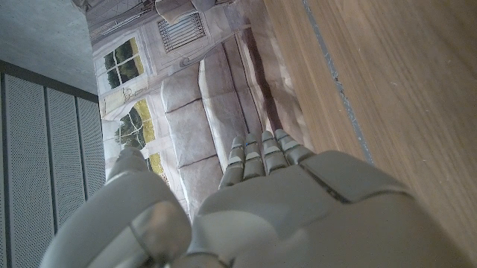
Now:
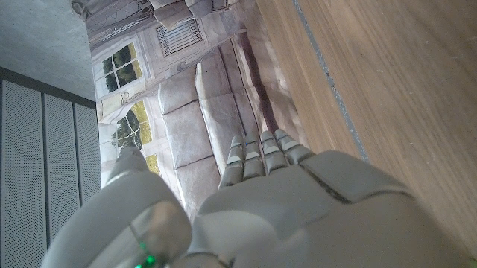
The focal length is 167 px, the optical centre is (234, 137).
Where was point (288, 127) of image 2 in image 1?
[292, 127]
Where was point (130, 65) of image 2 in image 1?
[132, 61]
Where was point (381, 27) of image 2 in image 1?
[398, 39]
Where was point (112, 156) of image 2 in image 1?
[116, 153]
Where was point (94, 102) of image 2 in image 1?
[96, 96]
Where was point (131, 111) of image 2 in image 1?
[134, 108]
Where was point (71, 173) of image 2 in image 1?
[76, 168]
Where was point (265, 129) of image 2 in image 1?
[269, 128]
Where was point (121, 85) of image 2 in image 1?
[123, 81]
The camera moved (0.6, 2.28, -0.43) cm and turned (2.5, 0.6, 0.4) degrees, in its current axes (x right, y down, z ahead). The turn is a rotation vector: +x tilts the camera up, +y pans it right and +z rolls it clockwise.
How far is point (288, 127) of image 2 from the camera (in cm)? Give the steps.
Match in image 1: (292, 127)
Lens distortion: small
Corrected for the turn = (292, 127) rotated by (-2.5, -0.6, -0.4) degrees = (290, 134)
Disparity in y = 134 - 127 = 7 px, too small to triangulate
Depth by eye ≈ 56.3 cm
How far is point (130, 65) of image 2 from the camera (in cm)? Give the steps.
Match in image 1: (132, 61)
Lens distortion: small, but non-square pixels can throw off triangulation
Depth by eye ≈ 76.3 cm
